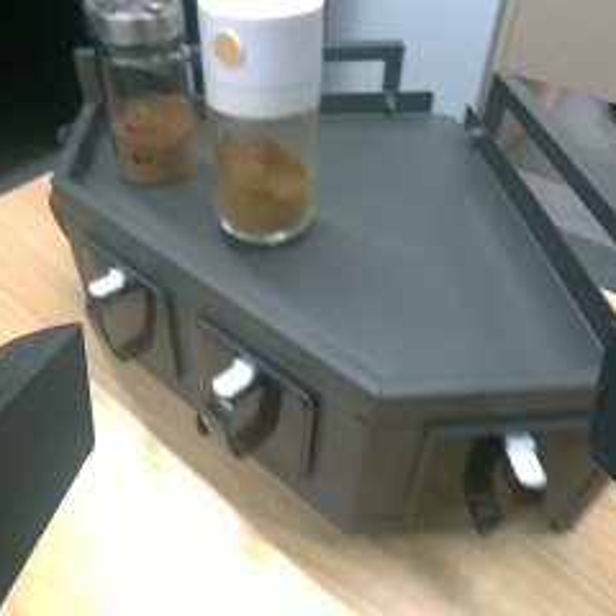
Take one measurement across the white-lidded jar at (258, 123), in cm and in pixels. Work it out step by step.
True span ≈ 5.7 cm
Edges: (211, 123), (316, 123)
Apparent span = 316 - 211 = 105 px
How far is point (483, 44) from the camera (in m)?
1.638
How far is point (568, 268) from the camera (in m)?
0.320
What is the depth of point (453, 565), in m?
0.348
